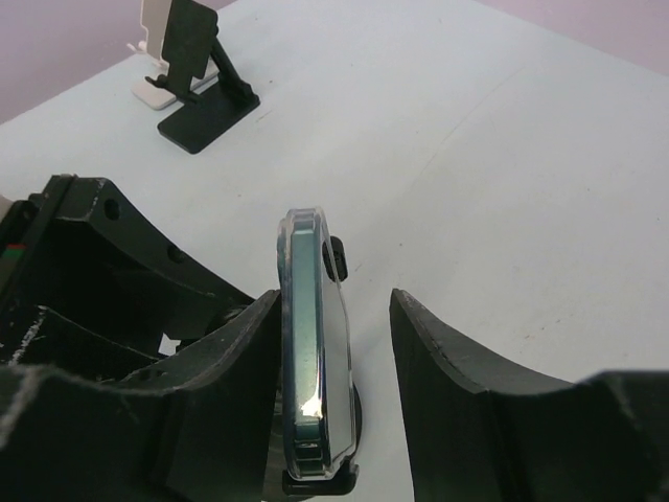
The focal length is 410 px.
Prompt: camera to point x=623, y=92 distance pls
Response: 48.7 centimeters

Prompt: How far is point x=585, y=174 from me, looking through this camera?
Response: 42.3 centimeters

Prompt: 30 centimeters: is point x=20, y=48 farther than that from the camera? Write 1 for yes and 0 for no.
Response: 1

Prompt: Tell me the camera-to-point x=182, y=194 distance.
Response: 43.8 centimeters

